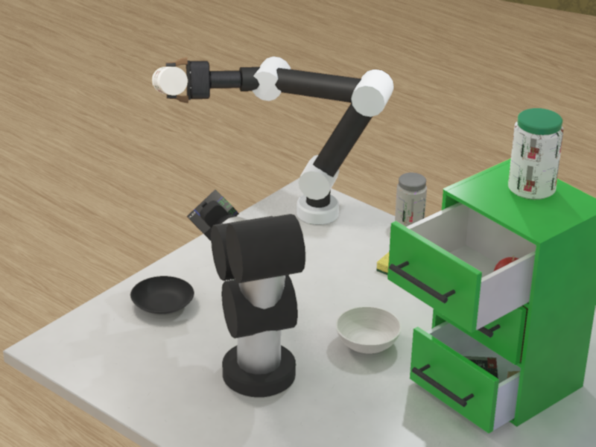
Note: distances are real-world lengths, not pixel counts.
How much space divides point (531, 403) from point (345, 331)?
415mm

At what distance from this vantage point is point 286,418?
264.3cm

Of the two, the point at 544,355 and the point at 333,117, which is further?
the point at 333,117

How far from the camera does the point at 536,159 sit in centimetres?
249.2

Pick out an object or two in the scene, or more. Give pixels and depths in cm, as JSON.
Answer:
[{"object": "jar", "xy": [536, 153], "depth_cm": 248.7}]

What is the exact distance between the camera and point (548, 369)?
262.2cm

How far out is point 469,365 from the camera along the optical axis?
257.8cm

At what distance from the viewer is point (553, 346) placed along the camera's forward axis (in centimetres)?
259.8

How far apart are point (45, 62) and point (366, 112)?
2946mm

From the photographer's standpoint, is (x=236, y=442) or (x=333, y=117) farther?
(x=333, y=117)

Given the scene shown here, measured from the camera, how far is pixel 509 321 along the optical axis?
8.305ft

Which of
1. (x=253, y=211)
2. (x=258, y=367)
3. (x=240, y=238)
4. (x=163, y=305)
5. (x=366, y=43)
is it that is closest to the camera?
(x=240, y=238)

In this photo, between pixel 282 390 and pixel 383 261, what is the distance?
46.8 centimetres

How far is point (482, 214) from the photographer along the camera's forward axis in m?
2.510

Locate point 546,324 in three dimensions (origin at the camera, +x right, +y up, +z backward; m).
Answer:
(0.442, -0.180, -2.548)

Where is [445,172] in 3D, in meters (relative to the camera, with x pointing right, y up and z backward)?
(0.519, 0.179, -5.024)

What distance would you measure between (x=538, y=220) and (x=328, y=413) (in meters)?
0.536

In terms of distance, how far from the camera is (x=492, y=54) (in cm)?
584.9
